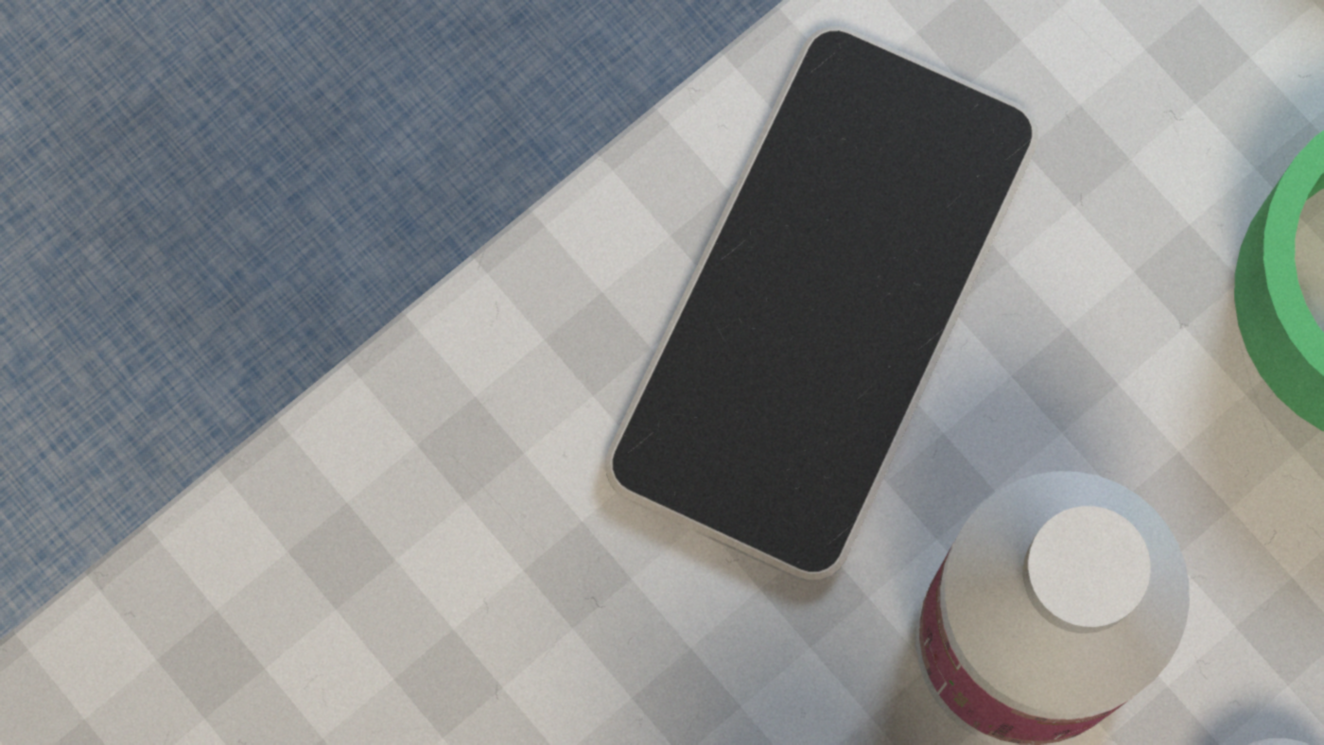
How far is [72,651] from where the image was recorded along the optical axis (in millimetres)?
913

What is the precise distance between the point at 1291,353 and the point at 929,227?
0.114 m

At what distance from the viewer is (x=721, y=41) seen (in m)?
1.815

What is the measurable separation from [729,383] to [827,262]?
0.047m

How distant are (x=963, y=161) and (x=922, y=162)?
12 millimetres

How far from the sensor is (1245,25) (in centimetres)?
95.1

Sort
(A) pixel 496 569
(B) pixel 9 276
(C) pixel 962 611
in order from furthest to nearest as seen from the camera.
(B) pixel 9 276
(A) pixel 496 569
(C) pixel 962 611

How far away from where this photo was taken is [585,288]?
935 mm

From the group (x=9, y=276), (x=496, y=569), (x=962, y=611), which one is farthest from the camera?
(x=9, y=276)

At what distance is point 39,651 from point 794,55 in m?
0.287

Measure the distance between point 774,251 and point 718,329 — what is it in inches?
1.15

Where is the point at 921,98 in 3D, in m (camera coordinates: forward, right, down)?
(0.938, 0.078, -0.082)

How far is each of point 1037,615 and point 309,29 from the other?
1106mm

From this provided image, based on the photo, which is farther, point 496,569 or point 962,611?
point 496,569

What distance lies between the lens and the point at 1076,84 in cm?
94.7

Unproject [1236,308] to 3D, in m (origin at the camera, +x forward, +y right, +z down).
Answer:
(0.931, 0.171, -0.019)

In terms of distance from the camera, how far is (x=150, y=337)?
177.9 centimetres

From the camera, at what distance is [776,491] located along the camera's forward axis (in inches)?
35.96

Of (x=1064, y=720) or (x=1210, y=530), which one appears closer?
(x=1064, y=720)

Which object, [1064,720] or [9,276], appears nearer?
[1064,720]

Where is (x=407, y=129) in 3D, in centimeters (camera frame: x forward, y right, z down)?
(180.4, -14.7, -14.0)

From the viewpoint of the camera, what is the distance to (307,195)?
1.796 m

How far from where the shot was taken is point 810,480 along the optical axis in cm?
91.4
